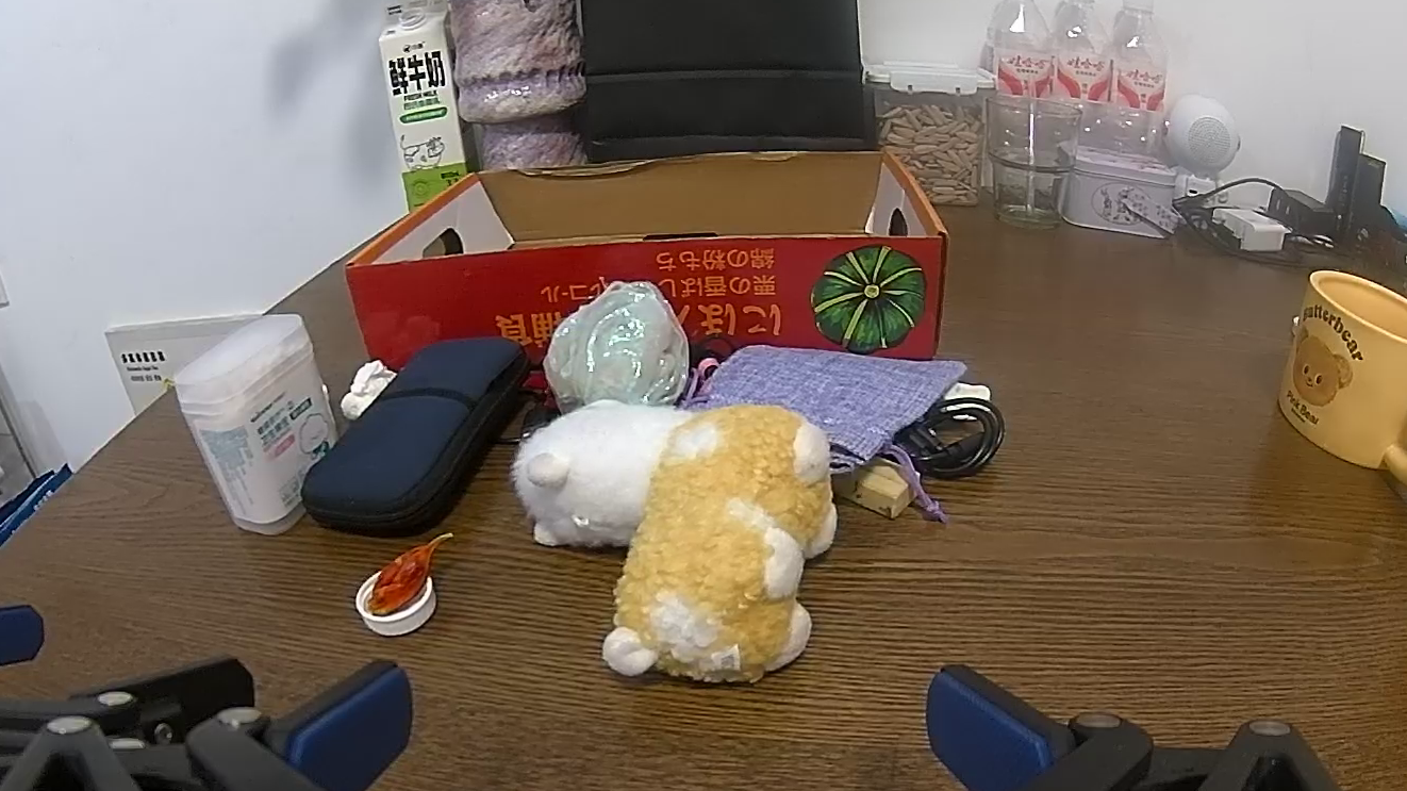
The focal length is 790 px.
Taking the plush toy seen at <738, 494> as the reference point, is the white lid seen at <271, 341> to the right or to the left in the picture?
left
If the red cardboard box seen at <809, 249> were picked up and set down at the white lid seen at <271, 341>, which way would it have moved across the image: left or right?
left
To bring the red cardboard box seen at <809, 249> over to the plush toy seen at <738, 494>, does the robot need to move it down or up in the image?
down
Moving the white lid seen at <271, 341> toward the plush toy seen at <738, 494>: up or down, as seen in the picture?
down
